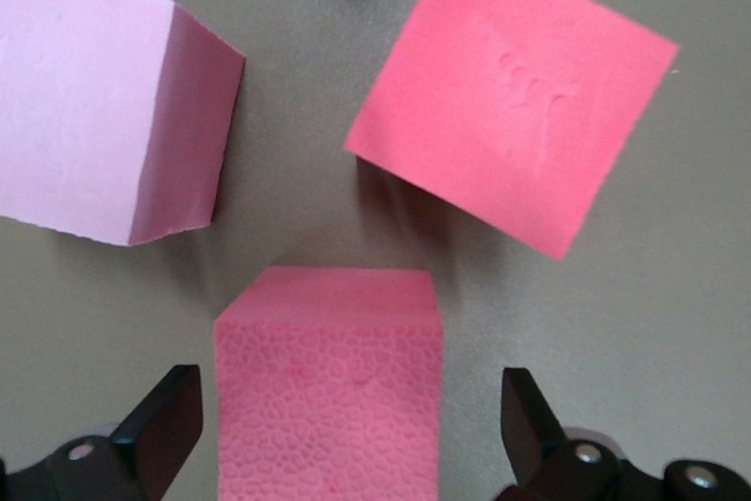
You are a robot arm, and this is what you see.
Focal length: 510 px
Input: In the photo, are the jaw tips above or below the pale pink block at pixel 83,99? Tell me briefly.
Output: In the photo, the jaw tips are below the pale pink block at pixel 83,99.
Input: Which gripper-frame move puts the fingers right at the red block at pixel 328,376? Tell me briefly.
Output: Shift 0.4cm to the left, 2.0cm up and 3.1cm back.
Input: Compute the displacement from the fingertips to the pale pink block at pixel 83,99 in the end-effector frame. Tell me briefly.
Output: Shift 6.2cm to the left, 9.1cm up and 3.4cm back.
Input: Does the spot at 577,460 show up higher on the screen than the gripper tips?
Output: No.
